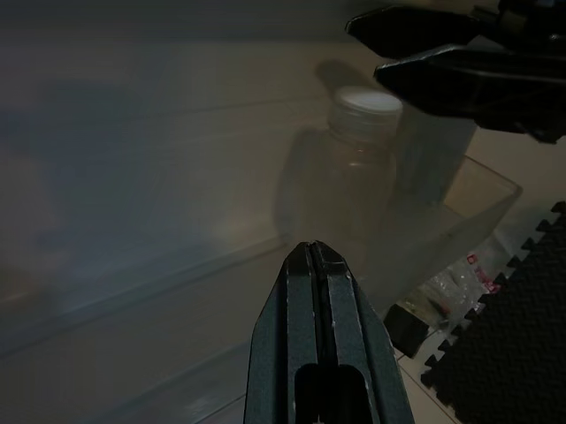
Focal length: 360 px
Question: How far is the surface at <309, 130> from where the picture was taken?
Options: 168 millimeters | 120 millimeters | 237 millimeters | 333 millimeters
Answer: 237 millimeters

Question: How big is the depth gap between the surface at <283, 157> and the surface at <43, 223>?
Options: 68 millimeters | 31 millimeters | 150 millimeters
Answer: 68 millimeters

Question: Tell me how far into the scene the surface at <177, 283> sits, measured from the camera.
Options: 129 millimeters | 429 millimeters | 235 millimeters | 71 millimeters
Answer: 235 millimeters

